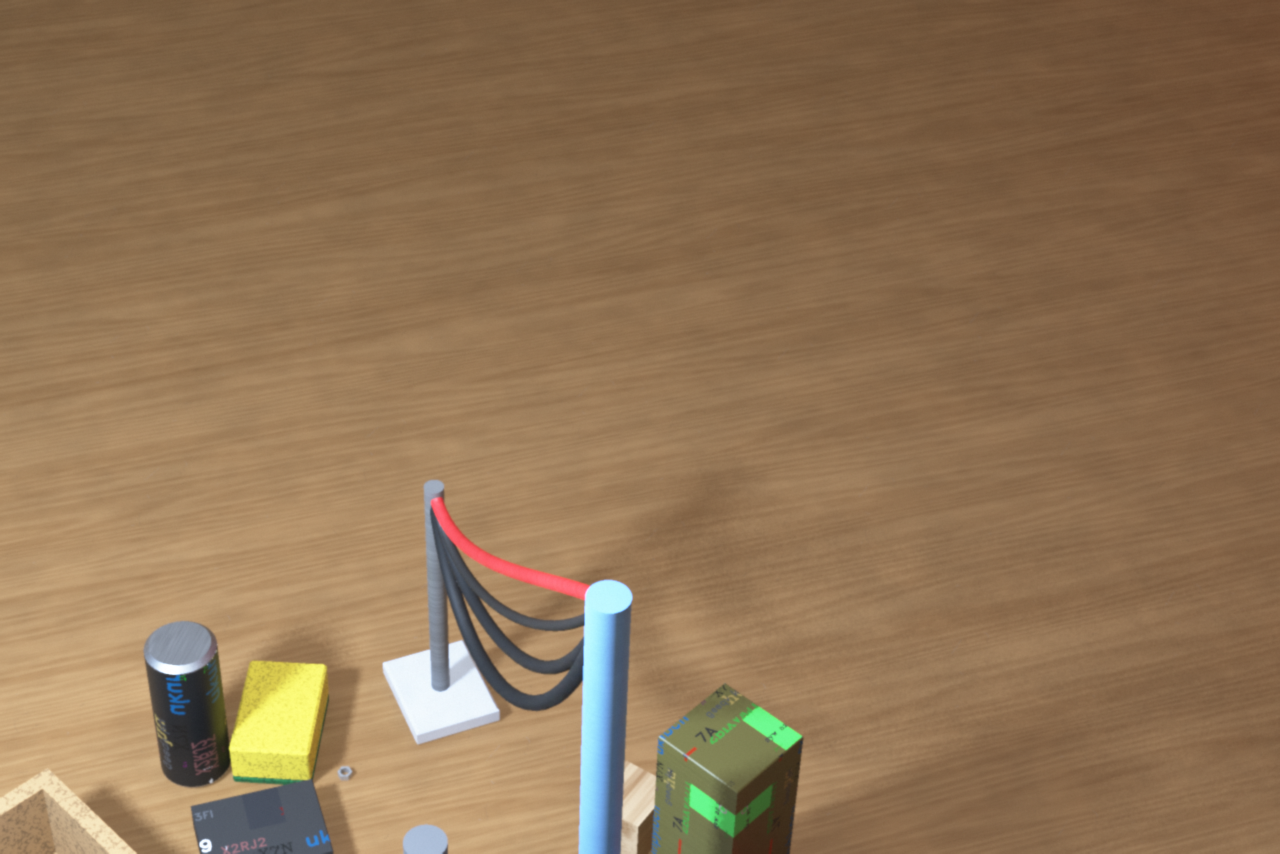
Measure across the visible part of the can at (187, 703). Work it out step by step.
True size: about 5.1 cm
Edges: (152, 708), (223, 699)
Apparent size = sqrt((223 - 152)^2 + (708 - 699)^2) = 72 px
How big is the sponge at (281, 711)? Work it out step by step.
True size: about 9.8 cm
Edges: (267, 783), (291, 663)
Apparent size = sqrt((291 - 267)^2 + (783 - 663)^2) = 122 px
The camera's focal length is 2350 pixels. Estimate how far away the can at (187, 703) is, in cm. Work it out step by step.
Depth = focal length * true size / apparent size = 2350 * 5.1 / 72 = 166.5 cm
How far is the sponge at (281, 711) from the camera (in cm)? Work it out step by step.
Depth = focal length * true size / apparent size = 2350 * 9.8 / 122 = 188.8 cm
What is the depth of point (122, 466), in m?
2.051
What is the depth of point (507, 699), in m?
1.638
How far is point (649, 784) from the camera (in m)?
1.738
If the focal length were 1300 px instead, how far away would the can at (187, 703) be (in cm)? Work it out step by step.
Depth = focal length * true size / apparent size = 1300 * 5.1 / 72 = 92.1 cm
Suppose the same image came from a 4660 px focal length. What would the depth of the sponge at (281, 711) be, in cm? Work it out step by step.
Depth = focal length * true size / apparent size = 4660 * 9.8 / 122 = 374.3 cm
